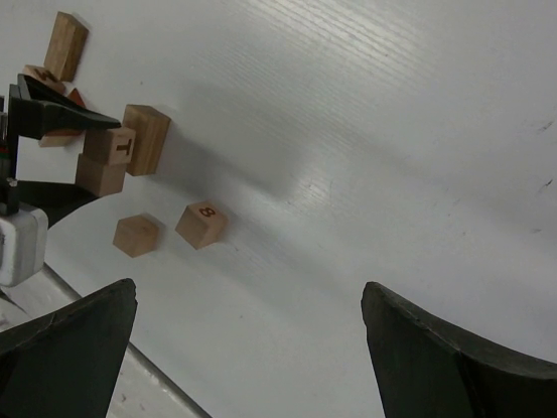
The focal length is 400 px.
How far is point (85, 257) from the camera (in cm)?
48.1
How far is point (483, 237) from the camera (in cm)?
27.2
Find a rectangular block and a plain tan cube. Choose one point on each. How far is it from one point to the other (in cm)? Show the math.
Rectangular block: pixel (149, 125), depth ≈ 35.3 cm
Plain tan cube: pixel (203, 222), depth ≈ 34.8 cm
Difference across the image ≈ 10.0 cm
Depth difference = 35.3 - 34.8 = 0.5 cm
Distance = sqrt(difference across the image^2 + depth difference^2) = sqrt(10.0^2 + 0.5^2) = 10.0 cm
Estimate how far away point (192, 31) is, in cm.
34.0
